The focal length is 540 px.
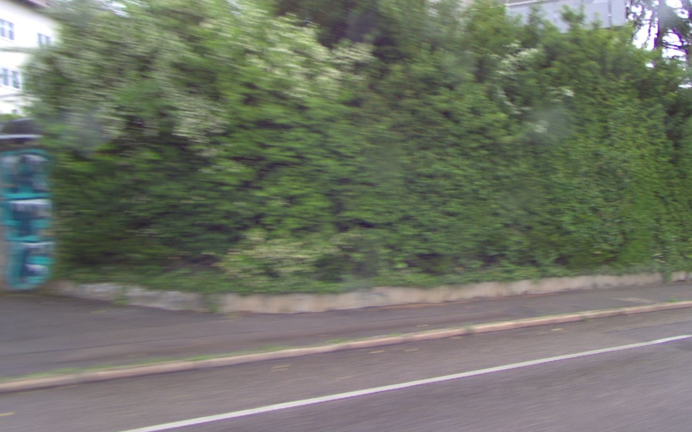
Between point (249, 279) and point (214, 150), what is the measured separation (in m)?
2.03

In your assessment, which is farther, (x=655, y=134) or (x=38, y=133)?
(x=655, y=134)

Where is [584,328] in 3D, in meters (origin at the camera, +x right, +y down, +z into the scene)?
(3.54, 1.61, 7.94)

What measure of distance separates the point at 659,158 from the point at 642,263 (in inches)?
106

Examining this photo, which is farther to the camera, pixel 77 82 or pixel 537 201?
pixel 537 201

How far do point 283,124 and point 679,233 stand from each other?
37.9 ft

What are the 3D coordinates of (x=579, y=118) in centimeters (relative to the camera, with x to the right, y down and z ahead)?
(530, -214, 1215)

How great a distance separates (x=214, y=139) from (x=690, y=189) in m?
13.0

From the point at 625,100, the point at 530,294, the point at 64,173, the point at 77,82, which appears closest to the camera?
the point at 77,82

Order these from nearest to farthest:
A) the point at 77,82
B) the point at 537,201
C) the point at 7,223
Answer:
the point at 77,82 < the point at 7,223 < the point at 537,201

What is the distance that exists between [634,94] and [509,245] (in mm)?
6110

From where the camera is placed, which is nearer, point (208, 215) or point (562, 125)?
point (208, 215)

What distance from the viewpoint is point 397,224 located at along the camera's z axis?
31.3 feet

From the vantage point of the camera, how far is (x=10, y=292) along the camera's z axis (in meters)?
9.42

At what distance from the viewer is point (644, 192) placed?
43.6 feet

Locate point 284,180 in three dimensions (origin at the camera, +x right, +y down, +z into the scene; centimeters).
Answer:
(-99, -54, 859)

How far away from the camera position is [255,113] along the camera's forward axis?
8.60m

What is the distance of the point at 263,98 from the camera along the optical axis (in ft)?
28.4

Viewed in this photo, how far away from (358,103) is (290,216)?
93.3 inches

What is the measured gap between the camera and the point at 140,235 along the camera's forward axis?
876 cm

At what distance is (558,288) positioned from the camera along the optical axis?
1158 cm

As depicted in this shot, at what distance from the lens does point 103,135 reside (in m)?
8.78

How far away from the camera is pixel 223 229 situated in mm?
8846
